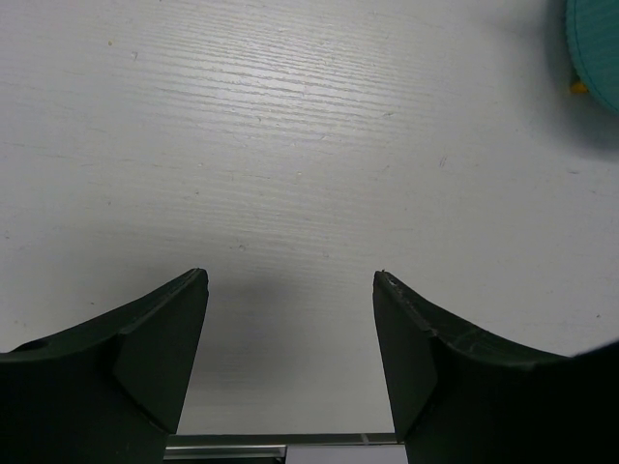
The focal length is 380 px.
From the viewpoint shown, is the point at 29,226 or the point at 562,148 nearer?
the point at 29,226

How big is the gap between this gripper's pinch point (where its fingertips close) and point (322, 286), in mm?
106

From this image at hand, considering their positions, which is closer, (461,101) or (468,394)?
(468,394)

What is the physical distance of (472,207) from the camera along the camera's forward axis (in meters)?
0.261

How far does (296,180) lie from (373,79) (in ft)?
0.256

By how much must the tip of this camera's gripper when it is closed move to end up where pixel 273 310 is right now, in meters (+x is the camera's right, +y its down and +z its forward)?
(-0.014, 0.033, 0.100)

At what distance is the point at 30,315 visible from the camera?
0.224m

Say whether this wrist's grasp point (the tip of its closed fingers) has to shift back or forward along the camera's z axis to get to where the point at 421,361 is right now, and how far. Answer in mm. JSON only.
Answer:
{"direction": "back", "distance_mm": 62}

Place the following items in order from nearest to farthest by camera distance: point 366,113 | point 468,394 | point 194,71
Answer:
point 468,394 < point 194,71 < point 366,113

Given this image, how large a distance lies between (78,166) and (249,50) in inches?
4.63

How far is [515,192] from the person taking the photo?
0.869 ft

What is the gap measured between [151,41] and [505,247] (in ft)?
0.870

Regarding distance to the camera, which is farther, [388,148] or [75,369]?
[388,148]

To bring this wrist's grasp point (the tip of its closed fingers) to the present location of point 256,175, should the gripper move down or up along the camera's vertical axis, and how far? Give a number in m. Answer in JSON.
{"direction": "up", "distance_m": 0.053}

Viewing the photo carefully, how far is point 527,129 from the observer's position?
0.844 feet

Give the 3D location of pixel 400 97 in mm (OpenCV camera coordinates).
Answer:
(62, -87, 238)

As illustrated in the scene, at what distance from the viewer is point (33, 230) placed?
21.6cm

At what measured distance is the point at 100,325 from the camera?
0.089 meters

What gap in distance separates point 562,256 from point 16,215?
0.365 metres

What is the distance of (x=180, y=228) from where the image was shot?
23.0 centimetres

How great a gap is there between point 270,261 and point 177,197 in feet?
0.226

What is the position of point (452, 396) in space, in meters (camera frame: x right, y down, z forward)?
(0.028, 0.030, 0.070)

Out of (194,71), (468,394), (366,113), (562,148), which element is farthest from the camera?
(562,148)

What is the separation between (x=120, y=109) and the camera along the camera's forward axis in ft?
0.695

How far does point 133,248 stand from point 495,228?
0.793ft

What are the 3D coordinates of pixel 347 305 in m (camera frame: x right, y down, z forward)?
(0.031, 0.048, 0.258)

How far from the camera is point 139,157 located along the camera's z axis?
0.218 metres
